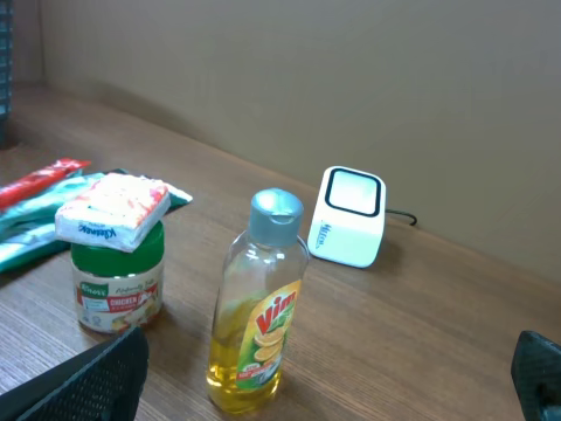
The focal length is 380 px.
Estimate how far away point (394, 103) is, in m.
0.59
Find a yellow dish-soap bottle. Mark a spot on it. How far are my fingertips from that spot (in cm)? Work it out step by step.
Where the fingertips would meet: at (329, 348), depth: about 9.5 cm
Yellow dish-soap bottle: at (268, 255), depth: about 22.6 cm
Forward = object depth - fingertip depth = 22.6 - 9.5 = 13.1 cm
Right of the fingertips: about -3.7 cm
Down from the fingertips: about -0.7 cm
Total distance = sqrt(forward^2 + right^2 + down^2) = sqrt(13.1^2 + (-3.7)^2 + (-0.7)^2) = 13.6 cm
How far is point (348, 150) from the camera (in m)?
0.65
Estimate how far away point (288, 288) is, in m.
0.24
